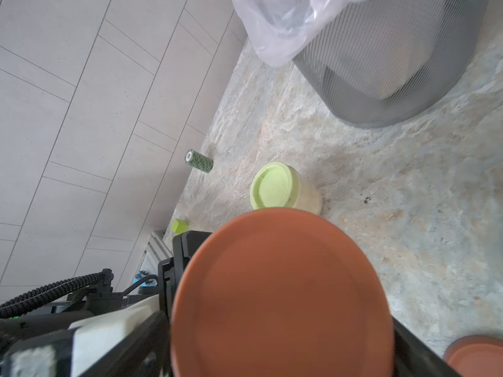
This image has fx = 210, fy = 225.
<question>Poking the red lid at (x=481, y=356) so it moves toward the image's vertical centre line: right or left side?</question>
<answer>right</answer>
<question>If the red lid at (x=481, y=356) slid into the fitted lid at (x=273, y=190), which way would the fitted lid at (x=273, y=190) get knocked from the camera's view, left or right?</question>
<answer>left</answer>
